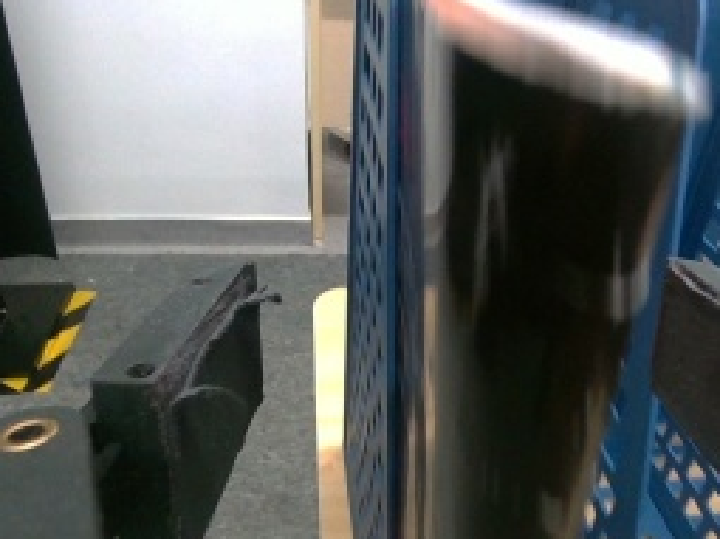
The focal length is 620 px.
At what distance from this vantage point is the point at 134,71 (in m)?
1.394

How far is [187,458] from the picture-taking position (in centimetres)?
7.6

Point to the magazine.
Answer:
(529, 294)

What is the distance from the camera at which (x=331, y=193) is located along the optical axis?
1.857 meters

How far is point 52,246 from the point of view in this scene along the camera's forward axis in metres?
1.353

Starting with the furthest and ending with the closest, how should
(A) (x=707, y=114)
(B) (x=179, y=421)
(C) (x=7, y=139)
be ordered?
(C) (x=7, y=139), (A) (x=707, y=114), (B) (x=179, y=421)

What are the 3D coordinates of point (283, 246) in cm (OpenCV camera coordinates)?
(-20.0, -6.1, 165.4)

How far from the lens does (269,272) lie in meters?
1.553

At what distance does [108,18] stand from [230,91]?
28.5cm

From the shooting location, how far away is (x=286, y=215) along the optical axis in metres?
1.641

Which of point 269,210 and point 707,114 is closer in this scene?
point 707,114

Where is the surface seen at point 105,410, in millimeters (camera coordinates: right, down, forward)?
(-29, 16, 71)

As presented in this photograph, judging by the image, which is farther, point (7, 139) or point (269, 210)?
point (269, 210)

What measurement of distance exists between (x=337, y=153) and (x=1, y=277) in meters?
1.025

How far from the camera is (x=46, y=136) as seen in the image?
1.469m

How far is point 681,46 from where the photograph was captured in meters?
0.165

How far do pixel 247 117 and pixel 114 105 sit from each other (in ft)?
0.979

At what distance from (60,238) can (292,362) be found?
2.437ft
